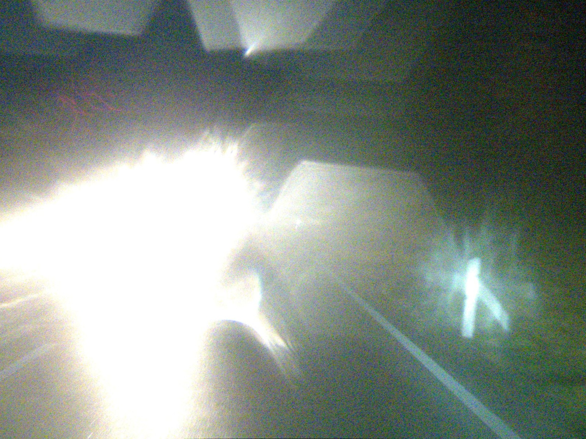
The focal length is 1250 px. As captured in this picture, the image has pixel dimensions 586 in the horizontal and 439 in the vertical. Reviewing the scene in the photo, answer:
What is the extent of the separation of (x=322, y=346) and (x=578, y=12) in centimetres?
1540

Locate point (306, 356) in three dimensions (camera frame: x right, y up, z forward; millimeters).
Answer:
(131, -1324, 12198)

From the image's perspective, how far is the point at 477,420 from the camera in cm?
869

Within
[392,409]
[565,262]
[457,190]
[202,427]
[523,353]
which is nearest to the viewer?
[202,427]

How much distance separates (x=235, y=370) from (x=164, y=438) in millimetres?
3126

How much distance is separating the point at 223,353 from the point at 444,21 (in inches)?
967

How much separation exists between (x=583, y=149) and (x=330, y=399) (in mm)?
19668

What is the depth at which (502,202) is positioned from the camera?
3607 cm

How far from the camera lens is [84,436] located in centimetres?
802

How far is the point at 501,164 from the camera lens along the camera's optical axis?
35686 mm

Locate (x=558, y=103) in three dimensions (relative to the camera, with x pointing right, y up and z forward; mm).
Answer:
(6113, 2647, 28893)

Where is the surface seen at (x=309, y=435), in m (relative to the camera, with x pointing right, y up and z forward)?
(0.11, -1.40, 8.15)

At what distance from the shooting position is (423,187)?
50.7m

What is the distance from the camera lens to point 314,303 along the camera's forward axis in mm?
18648

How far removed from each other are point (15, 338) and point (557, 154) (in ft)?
62.6

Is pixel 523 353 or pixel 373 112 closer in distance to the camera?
pixel 523 353

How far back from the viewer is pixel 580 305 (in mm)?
16087

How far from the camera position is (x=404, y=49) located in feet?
107

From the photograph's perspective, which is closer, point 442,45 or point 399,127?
point 442,45

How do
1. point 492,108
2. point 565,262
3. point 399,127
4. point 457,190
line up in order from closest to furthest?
point 565,262 < point 492,108 < point 457,190 < point 399,127

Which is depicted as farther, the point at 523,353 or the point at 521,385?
the point at 523,353

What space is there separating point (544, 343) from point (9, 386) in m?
6.00

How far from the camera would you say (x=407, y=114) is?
4831cm
